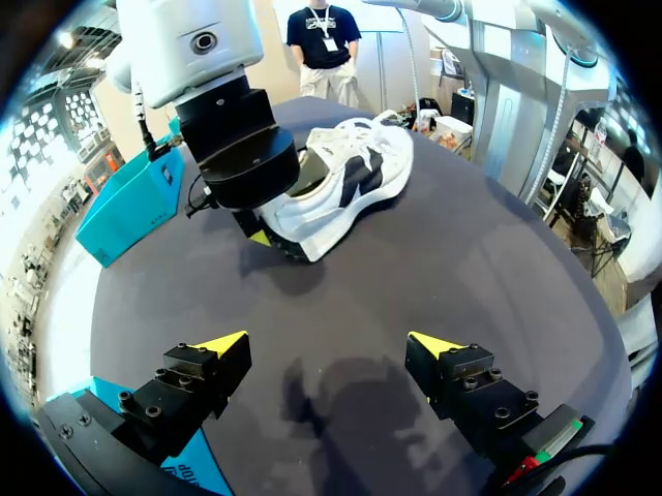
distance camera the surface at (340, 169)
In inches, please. It's 9.7 inches away.
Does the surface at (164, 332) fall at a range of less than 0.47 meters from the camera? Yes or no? yes
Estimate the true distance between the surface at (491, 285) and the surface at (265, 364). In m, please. Around 0.294 meters.
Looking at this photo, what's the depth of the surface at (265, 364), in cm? It's about 21.2 centimeters away.
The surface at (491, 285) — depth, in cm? I'd estimate 22.6 centimeters.
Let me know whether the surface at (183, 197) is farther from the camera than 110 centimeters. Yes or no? no
